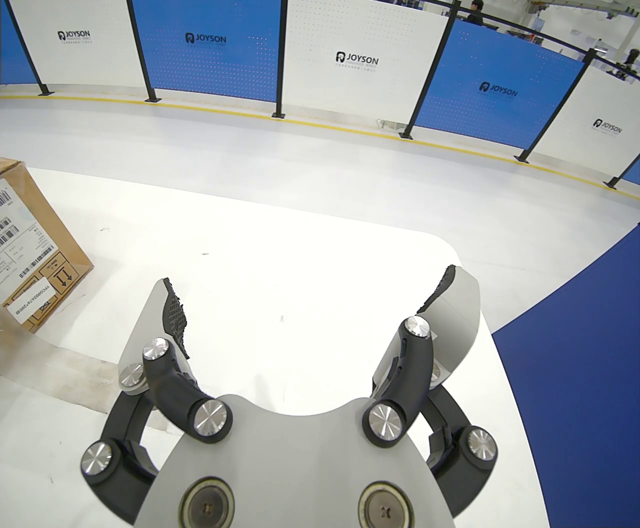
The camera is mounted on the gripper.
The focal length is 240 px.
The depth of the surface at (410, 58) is 2.09 m.
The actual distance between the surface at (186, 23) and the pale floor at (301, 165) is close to 1.76 m.
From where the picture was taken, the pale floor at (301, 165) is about 1.90 m away.
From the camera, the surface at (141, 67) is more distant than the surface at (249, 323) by 2.01 m.
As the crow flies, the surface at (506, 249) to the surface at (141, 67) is 3.62 m.
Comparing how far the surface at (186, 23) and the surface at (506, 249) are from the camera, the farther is the surface at (186, 23).
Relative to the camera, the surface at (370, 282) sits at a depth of 0.37 m.
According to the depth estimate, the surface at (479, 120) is 2.40 m from the camera.
